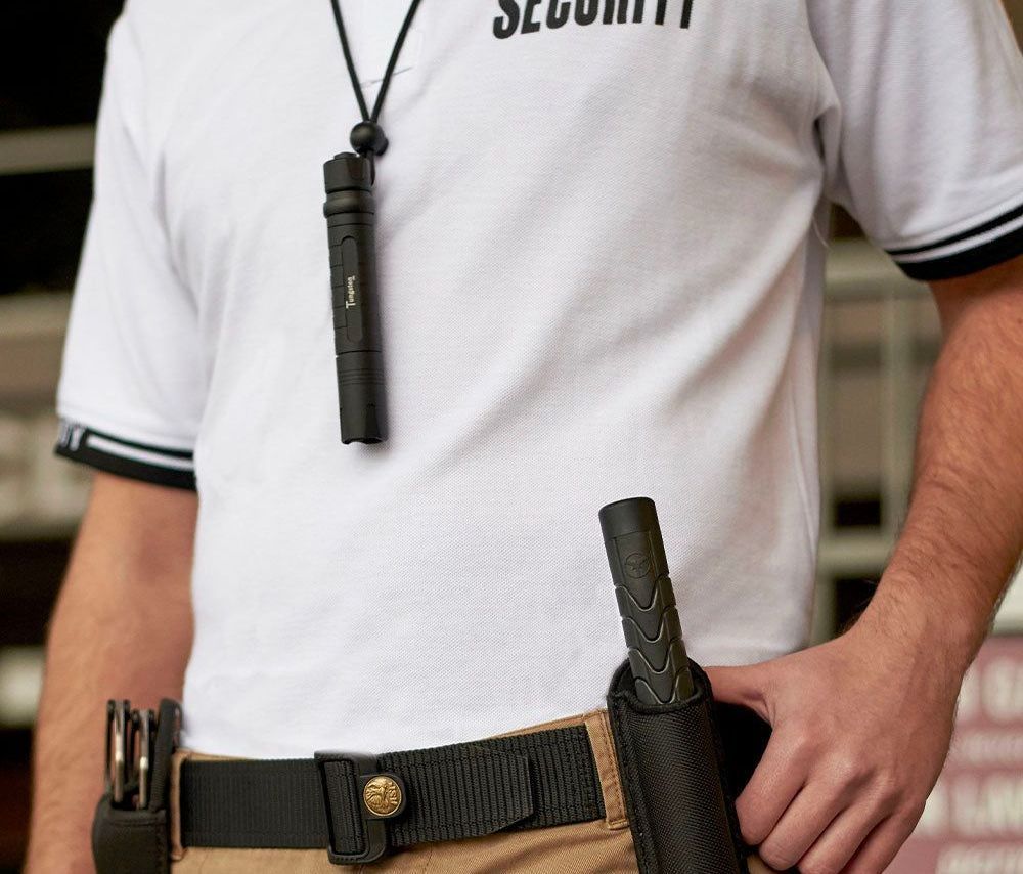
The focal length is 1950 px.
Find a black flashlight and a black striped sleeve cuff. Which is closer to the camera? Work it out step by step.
Black flashlight: at (356, 297), depth ≈ 98.6 cm
Black striped sleeve cuff: at (126, 456), depth ≈ 119.5 cm
Comparison: 98.6 < 119.5
Closer to the camera: black flashlight
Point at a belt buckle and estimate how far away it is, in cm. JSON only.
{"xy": [367, 801], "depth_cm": 93.7}
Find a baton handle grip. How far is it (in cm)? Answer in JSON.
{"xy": [647, 602], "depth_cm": 90.3}
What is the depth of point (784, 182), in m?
1.038
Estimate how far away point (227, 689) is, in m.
1.028
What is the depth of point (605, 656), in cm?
95.2
